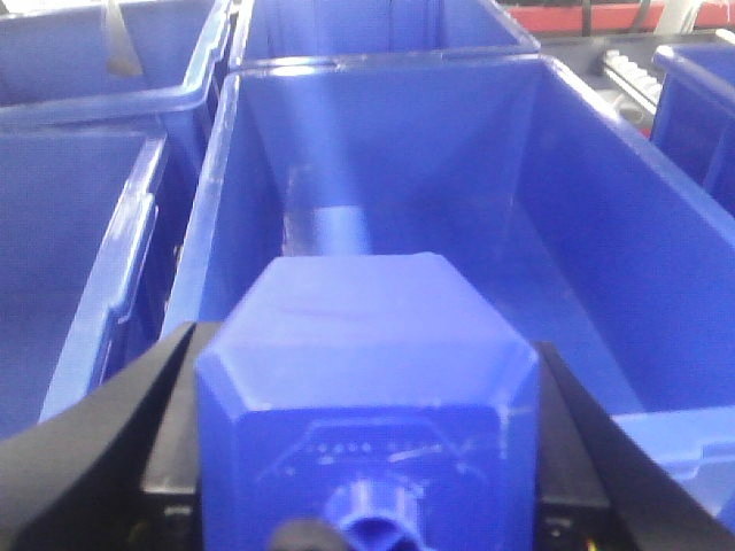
The actual distance between the spot at (x=238, y=287) and the spot at (x=394, y=480) is close to 37.3 cm.
Looking through the camera, the spot at (x=495, y=519) is about 6.9 cm away.
In this photo, of the spot at (x=221, y=392) and the spot at (x=662, y=285), the more distant one is the spot at (x=662, y=285).
When the spot at (x=732, y=178) and the spot at (x=394, y=480) are compared by camera distance, the farther is the spot at (x=732, y=178).
Measured from the camera, the spot at (x=238, y=287) is 42.9 cm away.
The spot at (x=233, y=161) has a depth from the camera of 47.5 cm.
Measured in 3D, the distance from the spot at (x=732, y=178) to the spot at (x=221, y=392) is 60.7 cm.
